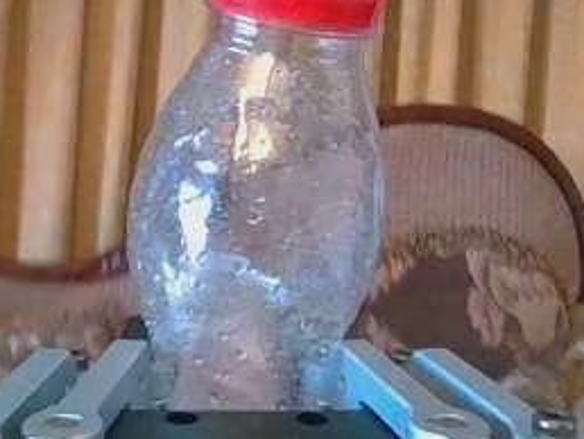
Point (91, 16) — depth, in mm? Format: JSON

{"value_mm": 2197}

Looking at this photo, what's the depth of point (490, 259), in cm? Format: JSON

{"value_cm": 149.6}

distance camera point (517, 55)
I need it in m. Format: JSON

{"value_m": 2.297}

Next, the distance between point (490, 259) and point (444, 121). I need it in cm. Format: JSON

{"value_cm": 34.8}

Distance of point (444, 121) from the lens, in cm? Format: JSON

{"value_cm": 173.4}

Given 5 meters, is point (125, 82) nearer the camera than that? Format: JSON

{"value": true}

